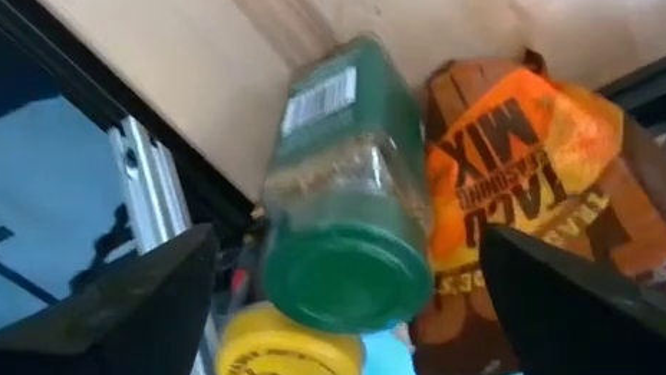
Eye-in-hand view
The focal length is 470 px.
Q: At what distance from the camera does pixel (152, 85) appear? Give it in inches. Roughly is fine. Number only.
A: 8
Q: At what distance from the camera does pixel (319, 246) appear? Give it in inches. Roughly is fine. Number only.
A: 5
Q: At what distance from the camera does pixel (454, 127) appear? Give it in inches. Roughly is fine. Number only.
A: 7
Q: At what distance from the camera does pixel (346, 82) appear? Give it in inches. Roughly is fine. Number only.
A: 6
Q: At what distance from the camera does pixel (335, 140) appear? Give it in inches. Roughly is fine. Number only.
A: 6
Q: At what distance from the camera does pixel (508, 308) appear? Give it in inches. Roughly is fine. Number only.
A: 4
